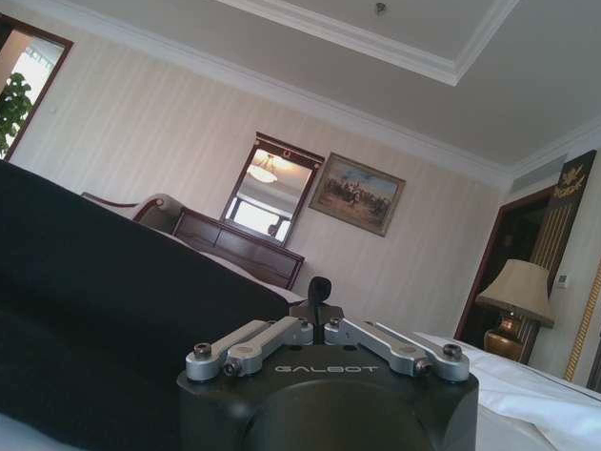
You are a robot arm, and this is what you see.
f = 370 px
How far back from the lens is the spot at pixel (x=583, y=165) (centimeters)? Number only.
258.7
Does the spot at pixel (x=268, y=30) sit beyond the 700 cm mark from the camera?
No
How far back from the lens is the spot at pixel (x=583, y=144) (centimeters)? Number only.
272.7
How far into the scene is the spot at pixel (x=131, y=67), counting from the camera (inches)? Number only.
157.9
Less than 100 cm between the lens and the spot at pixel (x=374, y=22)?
No
